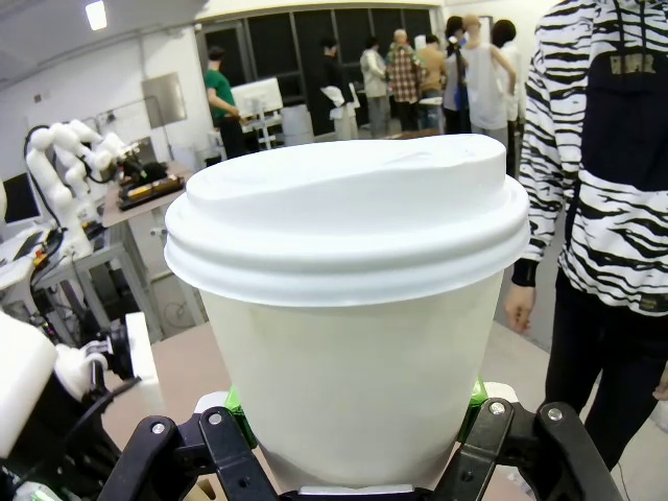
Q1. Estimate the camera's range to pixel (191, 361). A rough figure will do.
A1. 75 centimetres.

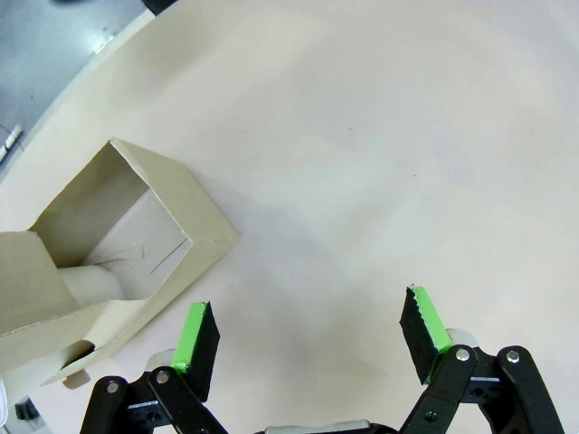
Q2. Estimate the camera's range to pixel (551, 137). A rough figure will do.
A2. 21 centimetres.

